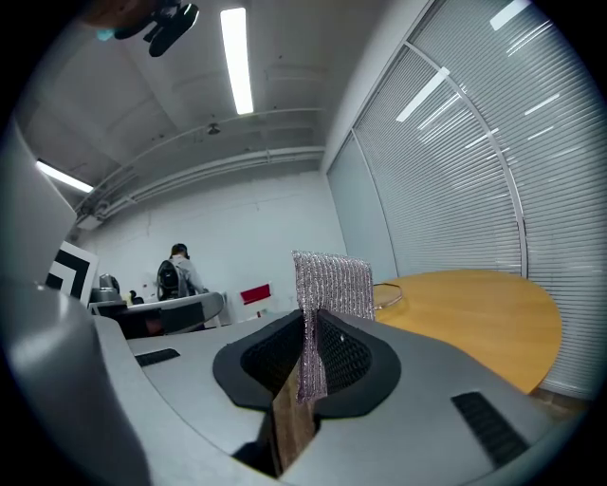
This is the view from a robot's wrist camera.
Would the spot at x=289, y=265 be more than 1.1 m from the camera in this shot? Answer: yes
Quick one: depth of the lid at x=386, y=296 in metres? Tell me briefly. Answer: Roughly 0.72 m from the viewpoint.
The spot at x=383, y=272: less than 3.2 m from camera? Answer: yes
How far back from the lens is the spot at x=222, y=175 in metres? Tell me briefly. Answer: Somewhere near 2.46 m.
Could you tell me how far apart the spot at x=381, y=232 and the lid at x=386, y=296 really are in metres? Tell me briefly. Answer: 0.92 m
How much farther than the spot at x=349, y=282 is the spot at x=381, y=232 from the camera in metres? Answer in a sentence. Answer: The spot at x=381, y=232 is 1.35 m farther back.
